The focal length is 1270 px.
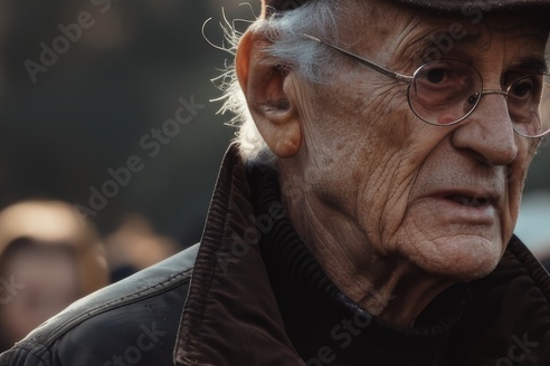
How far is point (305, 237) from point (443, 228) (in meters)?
0.32

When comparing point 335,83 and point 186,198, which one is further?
point 186,198

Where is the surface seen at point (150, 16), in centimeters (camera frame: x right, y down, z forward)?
(-239, -322, 2485)

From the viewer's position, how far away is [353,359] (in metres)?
2.76

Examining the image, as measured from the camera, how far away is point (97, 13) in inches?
974

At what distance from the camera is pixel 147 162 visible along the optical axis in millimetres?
23955

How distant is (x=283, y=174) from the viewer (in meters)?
3.00

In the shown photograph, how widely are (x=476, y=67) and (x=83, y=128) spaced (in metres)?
21.6

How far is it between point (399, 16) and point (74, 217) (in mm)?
4053

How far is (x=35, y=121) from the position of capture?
23.6 m

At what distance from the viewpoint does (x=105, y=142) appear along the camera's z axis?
2411 centimetres

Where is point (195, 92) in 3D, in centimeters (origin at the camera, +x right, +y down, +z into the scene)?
(-150, -172, 2420)

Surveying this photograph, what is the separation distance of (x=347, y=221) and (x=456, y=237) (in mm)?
251

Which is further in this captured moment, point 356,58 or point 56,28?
point 56,28

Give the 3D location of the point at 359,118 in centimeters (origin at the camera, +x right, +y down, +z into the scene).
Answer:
(19, -14, 284)

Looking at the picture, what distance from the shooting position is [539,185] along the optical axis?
18165mm

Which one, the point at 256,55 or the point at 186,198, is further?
the point at 186,198

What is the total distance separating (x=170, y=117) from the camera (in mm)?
24438

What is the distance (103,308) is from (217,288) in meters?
0.26

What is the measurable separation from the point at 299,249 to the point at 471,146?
1.47 ft

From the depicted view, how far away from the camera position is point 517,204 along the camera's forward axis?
9.53ft
